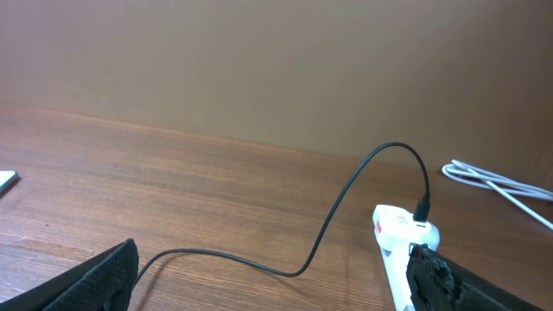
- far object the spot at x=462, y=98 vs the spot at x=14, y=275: the spot at x=462, y=98
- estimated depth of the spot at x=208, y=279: 12 inches
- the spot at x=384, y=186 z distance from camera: 21 inches
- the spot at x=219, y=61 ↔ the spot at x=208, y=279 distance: 17 inches
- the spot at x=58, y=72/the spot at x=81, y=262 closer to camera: the spot at x=81, y=262
